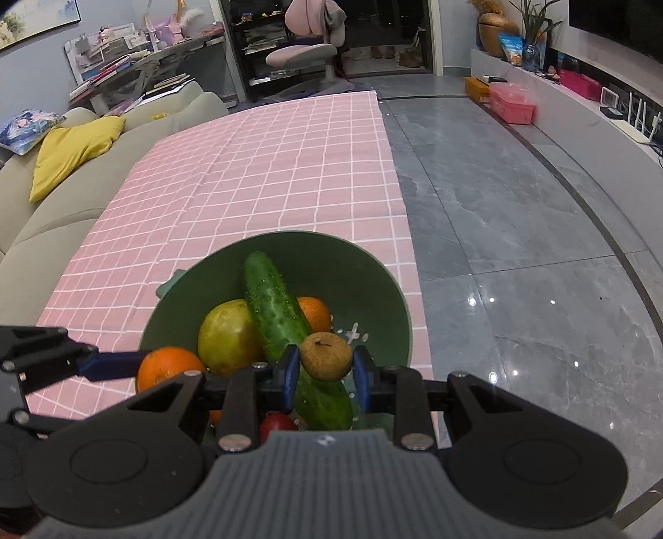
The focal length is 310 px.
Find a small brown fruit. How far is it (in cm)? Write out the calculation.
Position in the image: (326, 356)
Edge pixels: (323, 331), (329, 382)
Apparent size = √((329 - 323)² + (382 - 331)²) = 51 px
Actual size ≈ 2.3 cm
Depth = focal length · actual size / apparent size = 310 · 2.3 / 51 = 14.0 cm
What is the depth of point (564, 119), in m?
1.07
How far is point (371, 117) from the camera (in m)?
0.60
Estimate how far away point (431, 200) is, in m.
1.04
